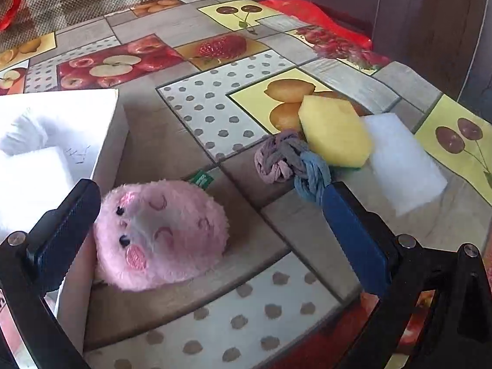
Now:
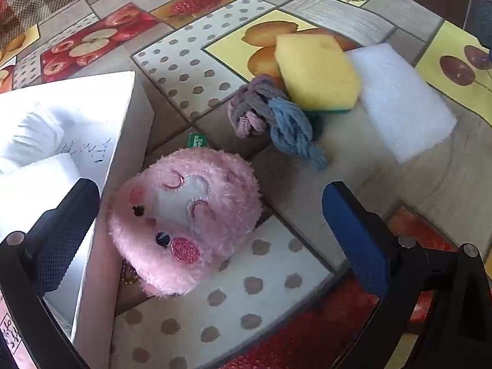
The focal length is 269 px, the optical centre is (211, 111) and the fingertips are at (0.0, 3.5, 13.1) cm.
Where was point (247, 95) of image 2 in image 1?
[281, 146]
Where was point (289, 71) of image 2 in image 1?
[313, 129]
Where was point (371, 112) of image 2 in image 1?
[377, 171]
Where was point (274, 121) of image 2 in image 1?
[303, 172]
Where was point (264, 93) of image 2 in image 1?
[296, 146]
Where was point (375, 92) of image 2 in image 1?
[381, 154]
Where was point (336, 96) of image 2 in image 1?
[353, 155]
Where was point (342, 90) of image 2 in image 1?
[358, 150]
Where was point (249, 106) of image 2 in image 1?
[282, 156]
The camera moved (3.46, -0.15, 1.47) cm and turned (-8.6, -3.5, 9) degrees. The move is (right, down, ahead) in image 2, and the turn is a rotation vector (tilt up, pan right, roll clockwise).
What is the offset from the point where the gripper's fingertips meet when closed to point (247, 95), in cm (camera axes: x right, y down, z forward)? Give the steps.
In image 1: (281, 146)
Lens distortion: small
With the camera's turn undone = (281, 146) rotated by (8.6, 3.5, -9) degrees = (300, 93)
Disparity in x = 300 - 247 = 53 px
Pixels from centre = 300 - 211 = 89 px
Depth = (focal length * move right - pixels from centre * move ahead) / disparity = (269 * 3.46 - 89 * 1.47) / 53 = (930.74 - 130.83) / 53 = 799.91 / 53 = 15.1 cm
Right of the camera = (x - centre x) * depth / focal length = (247 - 211) * 15.1 / 269 = 2.0 cm
Down from the camera = (y - centre y) * depth / focal length = (95 - 111) * 15.1 / 269 = -0.9 cm
Offset = (right, down, depth) - fingertips = (2.0, -0.9, 15.1) - (0.0, 3.5, 13.1) = (2.0, -4.4, 2.0) cm
Between the fingers? no
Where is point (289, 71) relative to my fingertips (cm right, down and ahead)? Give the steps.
In image 1: (313, 129)
Lens distortion: too large to triangulate
Depth ~ 15.6 cm
Right of the camera ~ 4.7 cm
Down from the camera ~ -2.4 cm
Offset = (right, down, depth) - fingertips = (4.7, -2.4, 15.6) - (0.0, 3.5, 13.1) = (4.7, -5.9, 2.5) cm
Between the fingers? no
